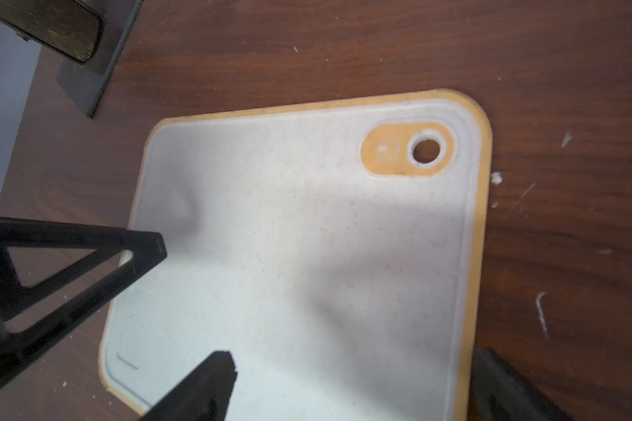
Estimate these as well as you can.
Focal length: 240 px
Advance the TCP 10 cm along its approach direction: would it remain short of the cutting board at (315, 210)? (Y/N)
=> N
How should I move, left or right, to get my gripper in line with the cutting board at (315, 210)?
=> left
